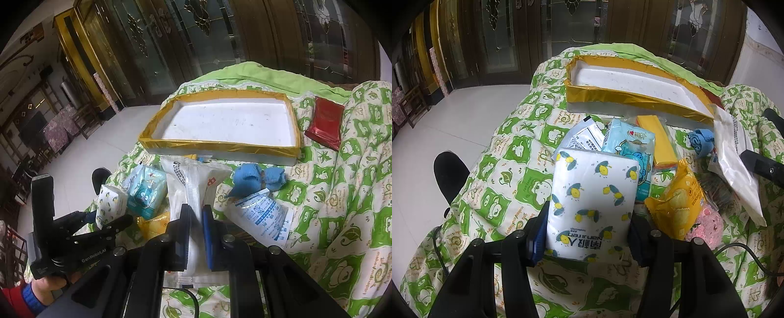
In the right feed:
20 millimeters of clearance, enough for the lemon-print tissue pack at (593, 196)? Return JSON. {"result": false}
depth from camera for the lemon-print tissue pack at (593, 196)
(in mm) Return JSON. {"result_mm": 88}
